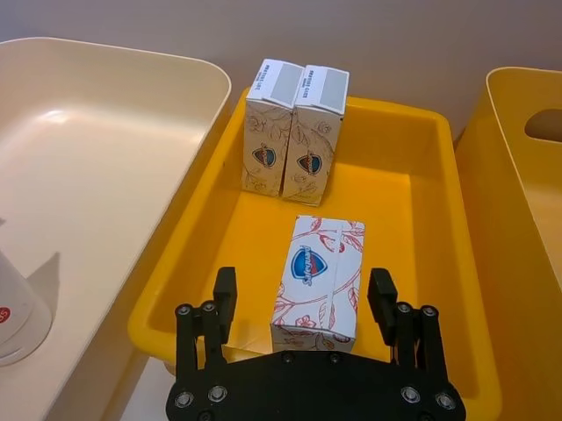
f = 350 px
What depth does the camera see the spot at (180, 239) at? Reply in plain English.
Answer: The depth of the spot at (180, 239) is 20.3 centimetres.
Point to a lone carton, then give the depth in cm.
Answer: (318, 279), 15.2 centimetres
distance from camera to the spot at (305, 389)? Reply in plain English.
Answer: The estimated depth of the spot at (305, 389) from the camera is 10.9 centimetres.
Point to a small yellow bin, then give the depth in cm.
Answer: (407, 205), 31.8 centimetres
